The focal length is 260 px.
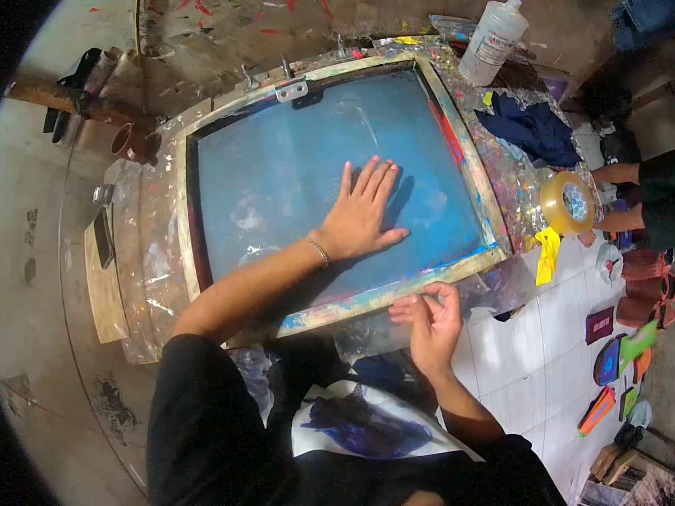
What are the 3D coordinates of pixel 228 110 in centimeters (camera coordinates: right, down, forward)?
(-23.0, -28.4, 43.5)

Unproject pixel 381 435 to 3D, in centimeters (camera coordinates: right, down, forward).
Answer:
(4.3, 20.6, 23.6)

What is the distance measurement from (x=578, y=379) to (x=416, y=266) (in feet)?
5.197

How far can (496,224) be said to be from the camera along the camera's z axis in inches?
14.09

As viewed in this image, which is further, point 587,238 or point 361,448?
point 587,238

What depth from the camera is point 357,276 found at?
409 mm

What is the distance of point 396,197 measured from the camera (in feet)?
1.367

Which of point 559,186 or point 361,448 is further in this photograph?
point 559,186

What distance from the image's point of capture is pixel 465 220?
398 mm

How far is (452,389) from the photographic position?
0.965 ft

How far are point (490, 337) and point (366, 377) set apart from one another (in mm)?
893

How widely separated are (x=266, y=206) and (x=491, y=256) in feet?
1.262

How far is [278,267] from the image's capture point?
33.7 centimetres

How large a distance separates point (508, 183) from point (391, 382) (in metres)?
0.429

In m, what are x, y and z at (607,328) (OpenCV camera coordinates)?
(1.683, 0.497, 0.891)

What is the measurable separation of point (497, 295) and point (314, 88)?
1.718ft

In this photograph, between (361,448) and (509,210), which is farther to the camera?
(509,210)

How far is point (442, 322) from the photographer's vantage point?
30.2 centimetres

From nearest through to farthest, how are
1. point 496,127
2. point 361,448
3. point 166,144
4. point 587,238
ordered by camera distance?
point 361,448 < point 496,127 < point 166,144 < point 587,238

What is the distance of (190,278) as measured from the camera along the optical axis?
1.335 feet

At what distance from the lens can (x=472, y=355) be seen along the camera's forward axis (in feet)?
3.281

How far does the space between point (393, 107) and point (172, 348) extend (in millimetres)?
525

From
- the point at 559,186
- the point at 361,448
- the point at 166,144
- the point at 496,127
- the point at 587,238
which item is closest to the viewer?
the point at 361,448
